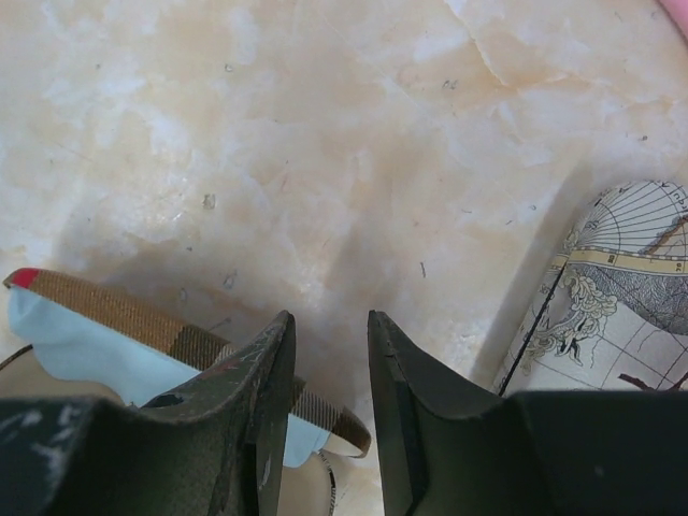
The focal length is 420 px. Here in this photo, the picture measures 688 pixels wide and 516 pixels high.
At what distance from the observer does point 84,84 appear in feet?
0.653

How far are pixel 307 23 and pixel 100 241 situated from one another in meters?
0.143

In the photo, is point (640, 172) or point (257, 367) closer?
point (257, 367)

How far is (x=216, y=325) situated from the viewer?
205 mm

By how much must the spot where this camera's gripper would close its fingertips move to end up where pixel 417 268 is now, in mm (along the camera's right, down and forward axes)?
(38, -17, 45)

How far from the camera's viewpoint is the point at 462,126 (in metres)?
0.187

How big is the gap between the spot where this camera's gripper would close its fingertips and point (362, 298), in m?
0.050

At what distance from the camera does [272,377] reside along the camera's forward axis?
0.313 ft

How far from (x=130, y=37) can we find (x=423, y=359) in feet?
0.655

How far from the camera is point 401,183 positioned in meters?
0.192

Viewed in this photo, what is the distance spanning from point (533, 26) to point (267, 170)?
13.3 cm

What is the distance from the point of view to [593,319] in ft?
0.502

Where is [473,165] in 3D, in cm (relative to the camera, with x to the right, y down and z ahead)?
(5.8, -4.3, 18.8)

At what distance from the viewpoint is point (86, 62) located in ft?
0.650

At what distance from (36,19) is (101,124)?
2.25 inches

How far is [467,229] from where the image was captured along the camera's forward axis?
191mm

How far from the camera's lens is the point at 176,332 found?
5.99 inches

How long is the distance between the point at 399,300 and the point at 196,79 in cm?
14.0

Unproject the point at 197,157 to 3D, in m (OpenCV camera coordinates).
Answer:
(-0.069, -0.049, 0.198)

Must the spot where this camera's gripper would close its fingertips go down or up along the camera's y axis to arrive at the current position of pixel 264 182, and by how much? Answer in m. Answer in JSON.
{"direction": "up", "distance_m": 0.057}

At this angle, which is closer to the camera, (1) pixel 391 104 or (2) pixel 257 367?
(2) pixel 257 367

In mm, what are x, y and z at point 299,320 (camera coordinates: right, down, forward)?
(-21, 28, 201)

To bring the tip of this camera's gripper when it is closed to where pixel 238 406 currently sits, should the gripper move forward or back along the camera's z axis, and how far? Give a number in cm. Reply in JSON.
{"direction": "back", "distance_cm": 7.9}

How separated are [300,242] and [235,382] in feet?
0.391
